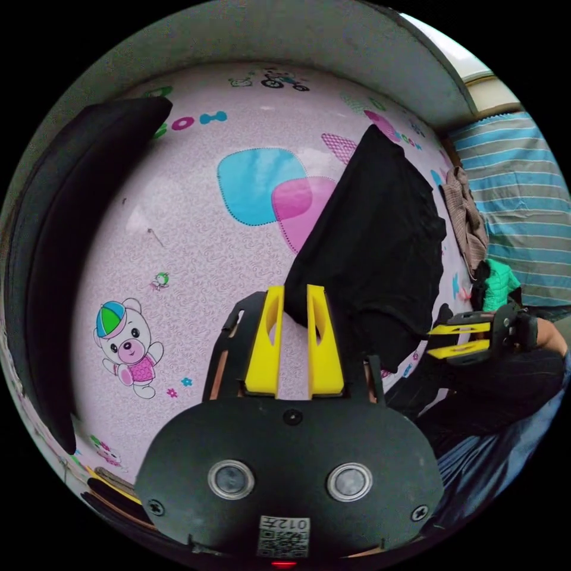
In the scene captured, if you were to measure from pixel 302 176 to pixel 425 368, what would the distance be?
1.474 feet

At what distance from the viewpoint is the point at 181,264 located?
0.17 m

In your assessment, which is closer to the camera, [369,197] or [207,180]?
[207,180]

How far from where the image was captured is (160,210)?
0.515 ft

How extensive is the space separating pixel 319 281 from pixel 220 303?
130mm

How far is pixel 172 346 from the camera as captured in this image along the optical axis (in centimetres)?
16.7

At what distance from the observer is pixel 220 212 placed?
181 mm

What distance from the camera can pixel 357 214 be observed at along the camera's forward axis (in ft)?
0.76

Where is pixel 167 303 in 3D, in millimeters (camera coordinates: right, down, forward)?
(-140, 14, 165)

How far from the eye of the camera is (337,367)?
6.9 cm

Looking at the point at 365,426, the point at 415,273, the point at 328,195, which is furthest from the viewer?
the point at 415,273

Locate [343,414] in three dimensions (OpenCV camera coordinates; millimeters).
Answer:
(19, 43, 47)

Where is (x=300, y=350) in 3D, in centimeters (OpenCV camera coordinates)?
(1.6, 7.9, 21.5)

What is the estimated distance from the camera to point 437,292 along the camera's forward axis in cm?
31.7

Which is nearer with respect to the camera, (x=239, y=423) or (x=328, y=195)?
(x=239, y=423)

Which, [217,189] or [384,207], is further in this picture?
[384,207]

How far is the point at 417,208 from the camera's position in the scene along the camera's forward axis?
0.28 m

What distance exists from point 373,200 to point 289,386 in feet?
1.06

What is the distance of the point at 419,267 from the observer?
0.28m

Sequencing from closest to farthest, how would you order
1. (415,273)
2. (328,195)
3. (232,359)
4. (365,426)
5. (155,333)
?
1. (365,426)
2. (232,359)
3. (155,333)
4. (328,195)
5. (415,273)

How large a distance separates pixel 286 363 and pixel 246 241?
0.533 ft
